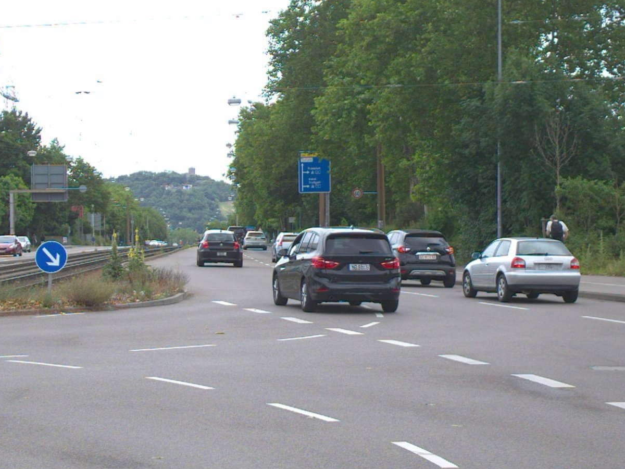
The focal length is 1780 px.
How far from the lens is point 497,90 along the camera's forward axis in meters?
70.7

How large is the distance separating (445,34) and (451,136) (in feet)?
17.0

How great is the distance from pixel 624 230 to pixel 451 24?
16.3m

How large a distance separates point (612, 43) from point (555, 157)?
731 centimetres

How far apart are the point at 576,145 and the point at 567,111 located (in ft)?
4.08

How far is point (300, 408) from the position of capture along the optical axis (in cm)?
1597

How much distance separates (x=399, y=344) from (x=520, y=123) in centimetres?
3929

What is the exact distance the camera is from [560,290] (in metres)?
38.4

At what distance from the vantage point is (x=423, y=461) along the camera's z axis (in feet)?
40.3

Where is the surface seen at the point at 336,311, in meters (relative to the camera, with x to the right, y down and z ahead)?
(0.45, 1.41, 32.81)

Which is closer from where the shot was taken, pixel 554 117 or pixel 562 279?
pixel 562 279

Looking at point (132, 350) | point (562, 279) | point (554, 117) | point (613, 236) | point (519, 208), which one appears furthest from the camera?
point (519, 208)

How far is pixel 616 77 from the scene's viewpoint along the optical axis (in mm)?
68639

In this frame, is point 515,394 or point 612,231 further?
point 612,231

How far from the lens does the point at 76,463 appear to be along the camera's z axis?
1205 centimetres

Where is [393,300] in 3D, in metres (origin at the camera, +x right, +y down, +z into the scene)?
(1.48, 1.22, 32.84)

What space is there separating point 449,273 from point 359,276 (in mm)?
16300

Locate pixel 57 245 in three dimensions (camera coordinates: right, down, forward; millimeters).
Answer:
(-4750, 199, 33023)

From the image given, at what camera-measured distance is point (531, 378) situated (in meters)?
19.4

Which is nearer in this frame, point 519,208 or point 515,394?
point 515,394

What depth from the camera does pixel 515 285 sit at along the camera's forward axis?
39219 mm

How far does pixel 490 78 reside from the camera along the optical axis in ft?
221

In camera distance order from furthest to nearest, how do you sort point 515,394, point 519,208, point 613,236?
point 519,208 → point 613,236 → point 515,394
